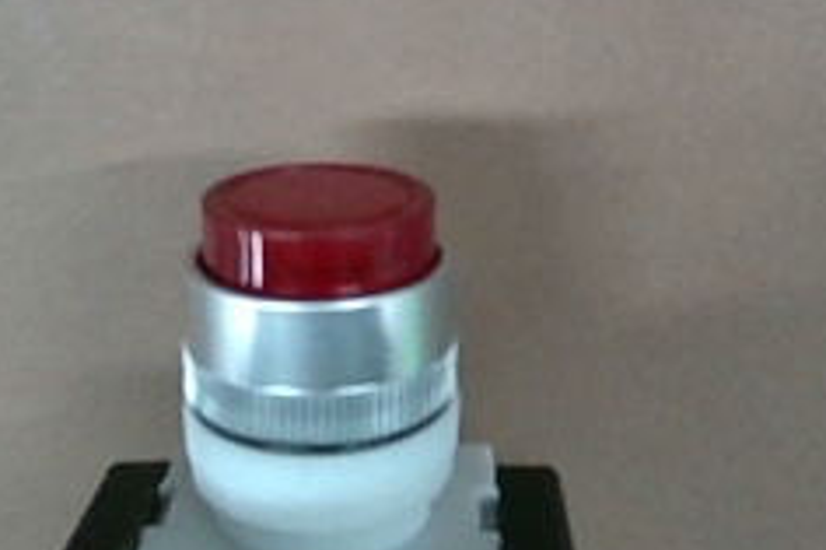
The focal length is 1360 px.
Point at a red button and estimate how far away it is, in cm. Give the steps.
Location: (306, 229)
Edge pixels: (204, 232), (435, 232)
Apparent size = 435 - 204 = 231 px
Physical size ≈ 2.2 cm
Depth = focal length × physical size / apparent size = 1360 × 2.2 / 231 = 13.0 cm
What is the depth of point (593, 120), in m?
0.17
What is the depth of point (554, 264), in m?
0.17
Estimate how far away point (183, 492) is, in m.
0.15
